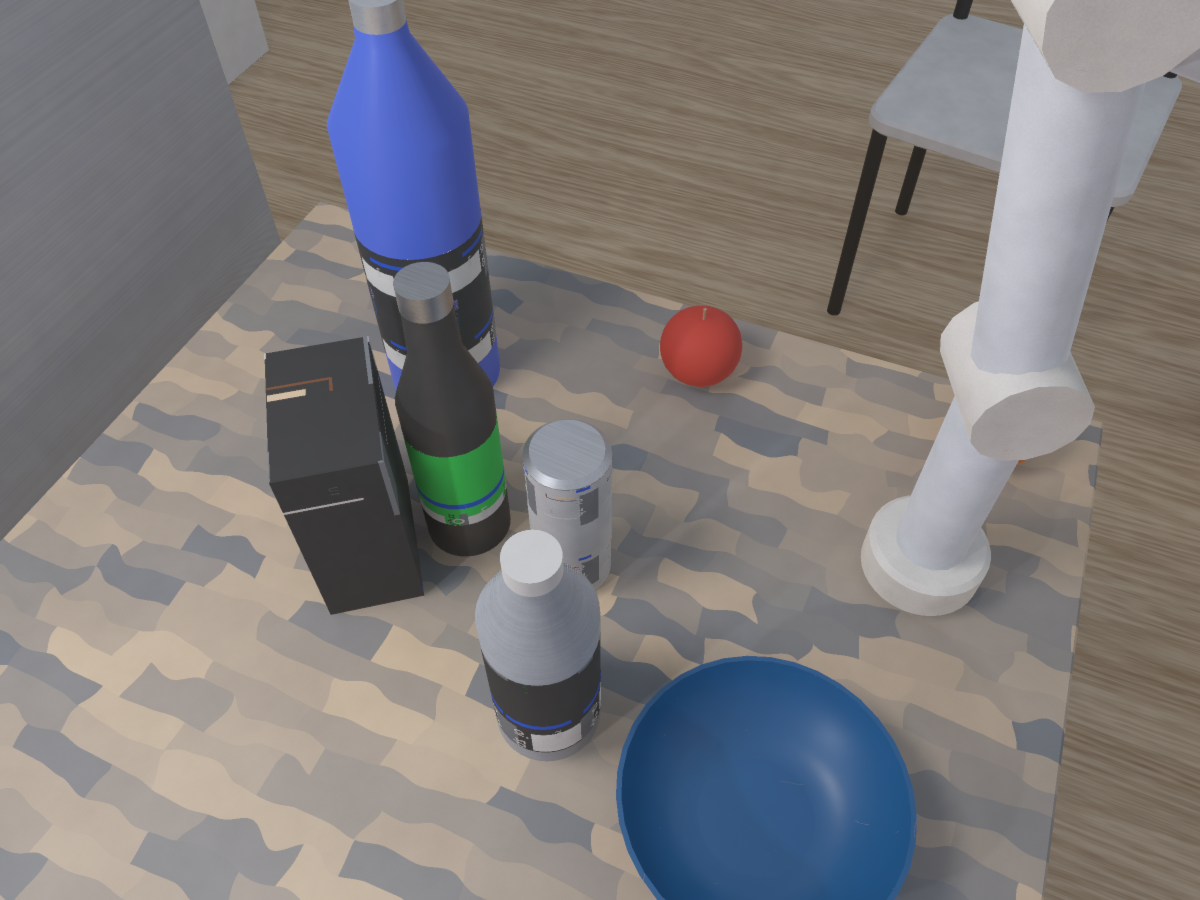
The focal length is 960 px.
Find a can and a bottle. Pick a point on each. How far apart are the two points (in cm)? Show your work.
Can: at (572, 492), depth ≈ 55.4 cm
Bottle: at (410, 178), depth ≈ 58.7 cm
Difference in the image plane ≈ 21.5 cm
Depth difference = 58.7 - 55.4 = 3.3 cm
Distance = sqrt(difference in the image plane^2 + depth difference^2) = sqrt(21.5^2 + 3.3^2) = 21.8 cm
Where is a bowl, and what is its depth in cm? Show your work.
Pixel: (764, 788)
Opposite edges: (617, 777), (909, 777)
Span in pixels = 909 - 617 = 292 px
Actual span ≈ 16.3 cm
Depth = focal length * actual span / span in pixels = 960 * 16.3 / 292 = 53.6 cm
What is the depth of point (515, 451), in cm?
73.3
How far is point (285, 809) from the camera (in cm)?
57.0
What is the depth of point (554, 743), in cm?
56.5
